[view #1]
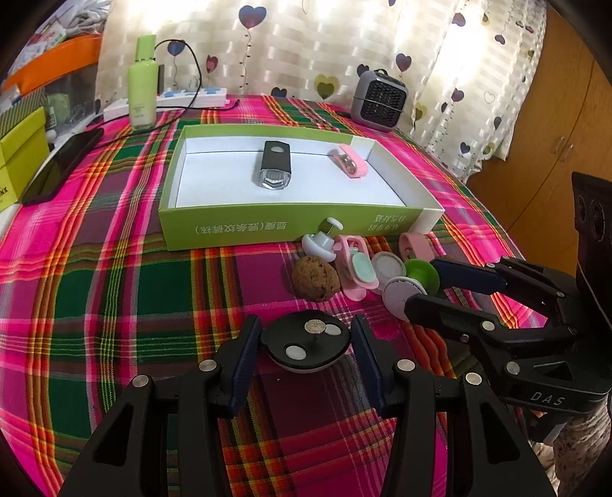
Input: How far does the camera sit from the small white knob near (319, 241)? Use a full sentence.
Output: The depth of the small white knob near (319, 241) is 0.154 m.
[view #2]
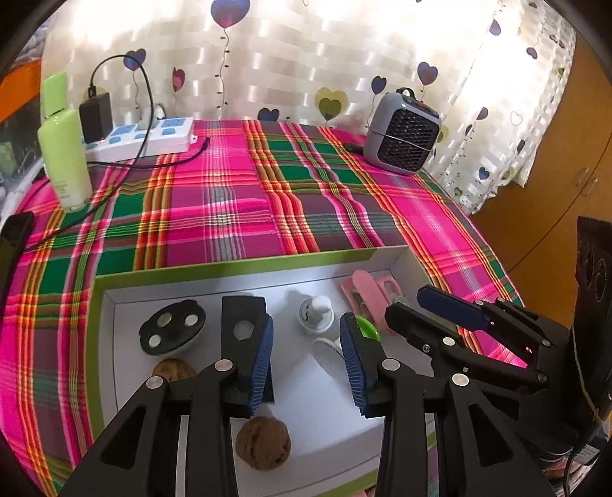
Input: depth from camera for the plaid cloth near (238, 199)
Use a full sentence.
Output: The distance between the lens and the plaid cloth near (238, 199) is 0.221 m.
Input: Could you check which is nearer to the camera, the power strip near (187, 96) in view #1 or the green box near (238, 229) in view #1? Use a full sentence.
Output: Of the power strip near (187, 96) in view #1 and the green box near (238, 229) in view #1, the one in front from the camera's view is the green box.
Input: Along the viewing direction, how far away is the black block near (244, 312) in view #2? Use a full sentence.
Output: In camera coordinates, the black block near (244, 312) in view #2 has a depth of 0.133 m.
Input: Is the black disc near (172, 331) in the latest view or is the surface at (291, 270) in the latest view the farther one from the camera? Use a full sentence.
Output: Seen from the camera, of the black disc near (172, 331) in the latest view and the surface at (291, 270) in the latest view the further one is the surface at (291, 270) in the latest view.
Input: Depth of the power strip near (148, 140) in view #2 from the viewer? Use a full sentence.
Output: The distance from the camera to the power strip near (148, 140) in view #2 comes out to 0.221 m.
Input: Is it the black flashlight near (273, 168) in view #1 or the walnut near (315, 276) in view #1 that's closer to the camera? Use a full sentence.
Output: Comparing the black flashlight near (273, 168) in view #1 and the walnut near (315, 276) in view #1, the smaller distance from the camera belongs to the walnut.
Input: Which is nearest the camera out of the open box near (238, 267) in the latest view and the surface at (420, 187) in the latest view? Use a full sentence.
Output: From the camera's viewpoint, the closer of the open box near (238, 267) in the latest view and the surface at (420, 187) in the latest view is the open box near (238, 267) in the latest view.
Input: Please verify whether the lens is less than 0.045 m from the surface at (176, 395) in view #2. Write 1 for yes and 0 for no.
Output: 0
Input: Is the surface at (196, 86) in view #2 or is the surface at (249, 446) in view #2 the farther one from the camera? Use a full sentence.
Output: Of the surface at (196, 86) in view #2 and the surface at (249, 446) in view #2, the one sitting further away is the surface at (196, 86) in view #2.
